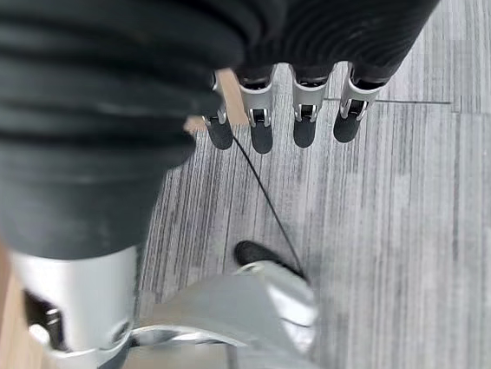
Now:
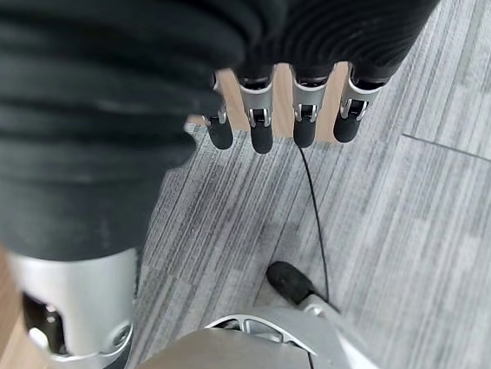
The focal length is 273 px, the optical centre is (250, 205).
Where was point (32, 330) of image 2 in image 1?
on the gripper
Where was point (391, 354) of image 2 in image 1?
[356, 302]
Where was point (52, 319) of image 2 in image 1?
on the gripper
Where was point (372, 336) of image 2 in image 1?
[335, 290]
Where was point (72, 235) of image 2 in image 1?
on the gripper
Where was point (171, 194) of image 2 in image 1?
hidden
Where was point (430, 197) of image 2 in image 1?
[355, 149]
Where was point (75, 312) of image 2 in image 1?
on the gripper
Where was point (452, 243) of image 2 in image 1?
[384, 186]
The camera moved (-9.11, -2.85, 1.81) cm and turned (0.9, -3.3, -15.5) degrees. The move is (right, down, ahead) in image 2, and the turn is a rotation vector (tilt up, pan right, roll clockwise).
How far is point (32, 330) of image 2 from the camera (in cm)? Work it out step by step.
In image 1: it moves with the camera, so can't triangulate
Depth by eye ≈ 6.9 cm
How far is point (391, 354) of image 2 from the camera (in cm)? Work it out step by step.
In image 1: (356, 302)
Lens distortion: small
Corrected for the turn = (356, 302) rotated by (-0.9, 3.3, 15.5) degrees = (344, 337)
Parallax in x = 344 - 391 = -47 px
Pixels from centre = 344 - 250 = 94 px
Depth = (focal length * move right - pixels from centre * move ahead) / parallax = (273 * (-9.11) - 94 * 1.81) / (-47) = (-2487.03 - 170.14) / (-47) = -2657.17 / (-47) = 56.5 cm
